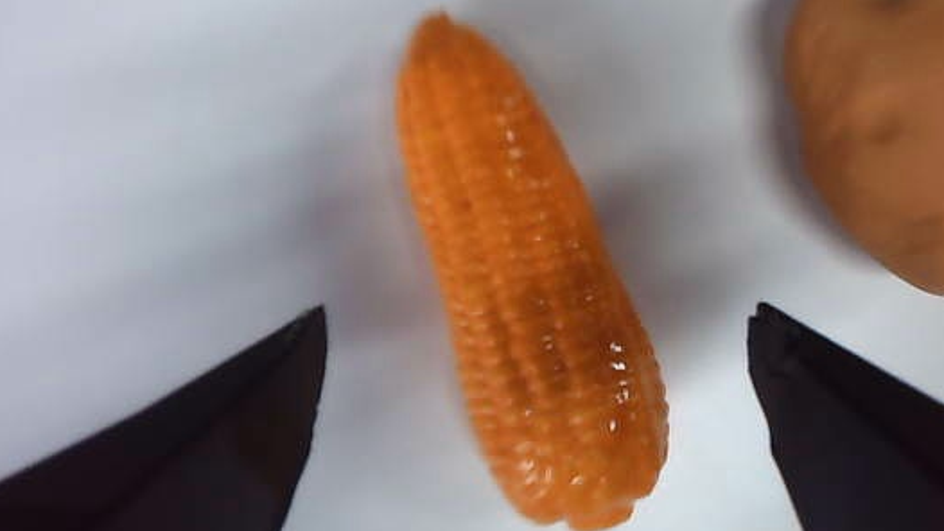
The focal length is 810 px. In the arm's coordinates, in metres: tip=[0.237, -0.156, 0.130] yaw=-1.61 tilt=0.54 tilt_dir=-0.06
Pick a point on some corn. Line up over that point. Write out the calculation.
Corn: pixel (559, 375)
Spot straight below the gripper: (537, 331)
Offset right in the image ≈ 0.005 m
Offset up in the image ≈ -0.010 m
Image right, in the arm's axes = (cos(yaw), sin(yaw)) = (cos(-1.61), sin(-1.61)) = (-0.039, -0.999)
Image up, in the arm's axes = (-sin(yaw), cos(yaw)) = (0.999, -0.039)
Move = offset right × image right + offset up × image up = 0.005 × (-0.039, -0.999) + (-0.010) × (0.999, -0.039) = (-0.010, -0.005) m
Target = tip + move = (0.237, -0.156) + (-0.010, -0.005) = (0.227, -0.161) m
Length of the move = √((-0.010)² + (-0.005)²) = 0.011 m
Lined up to begin with (within 0.02 m)? 0.011 < 0.02, so yes
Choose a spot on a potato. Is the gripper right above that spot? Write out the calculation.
Potato: pixel (930, 79)
Spot straight below the gripper: (537, 331)
Offset right in the image ≈ 0.093 m
Offset up in the image ≈ 0.058 m
Image right, in the arm's axes = (cos(yaw), sin(yaw)) = (cos(-1.61), sin(-1.61)) = (-0.039, -0.999)
Image up, in the arm's axes = (-sin(yaw), cos(yaw)) = (0.999, -0.039)
Move = offset right × image right + offset up × image up = 0.093 × (-0.039, -0.999) + 0.058 × (0.999, -0.039) = (0.054, -0.095) m
Target = tip + move = (0.237, -0.156) + (0.054, -0.095) = (0.291, -0.251) m
Length of the move = √(0.054² + (-0.095)²) = 0.109 m
Lined up (within 0.02 m)? 0.109 ≥ 0.02, so no
